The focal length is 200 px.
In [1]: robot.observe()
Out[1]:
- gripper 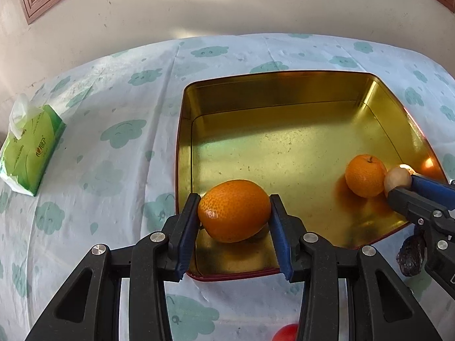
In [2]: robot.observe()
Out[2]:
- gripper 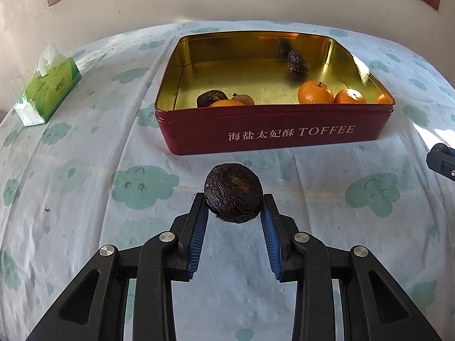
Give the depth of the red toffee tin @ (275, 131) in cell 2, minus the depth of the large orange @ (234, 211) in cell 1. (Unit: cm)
7.1 centimetres
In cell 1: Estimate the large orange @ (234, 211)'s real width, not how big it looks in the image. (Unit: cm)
About 3.9 centimetres
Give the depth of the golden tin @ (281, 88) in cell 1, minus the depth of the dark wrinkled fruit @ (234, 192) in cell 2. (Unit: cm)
10.8 centimetres
